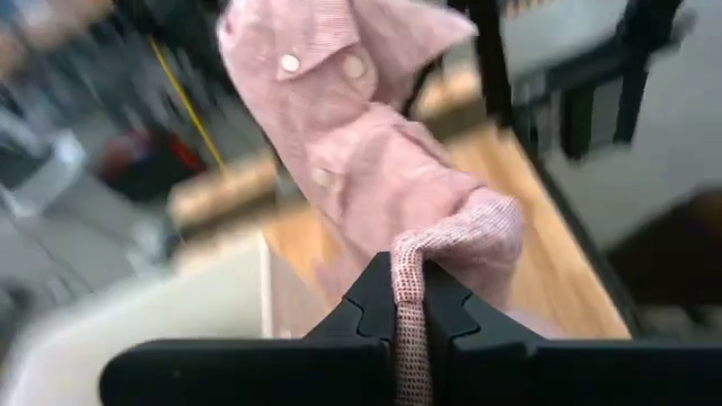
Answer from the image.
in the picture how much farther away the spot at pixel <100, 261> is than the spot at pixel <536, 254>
approx. 1.80 metres
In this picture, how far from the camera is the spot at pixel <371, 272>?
approx. 0.09 metres
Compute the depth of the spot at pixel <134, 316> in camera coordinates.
approx. 0.46 metres
